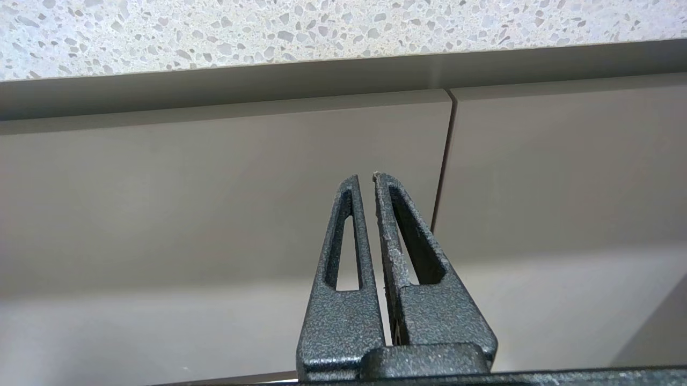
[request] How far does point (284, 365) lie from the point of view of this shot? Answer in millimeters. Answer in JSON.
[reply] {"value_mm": 499}
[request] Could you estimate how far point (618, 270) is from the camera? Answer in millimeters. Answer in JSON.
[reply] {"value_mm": 407}
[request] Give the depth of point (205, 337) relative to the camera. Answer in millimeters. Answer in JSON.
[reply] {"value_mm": 429}
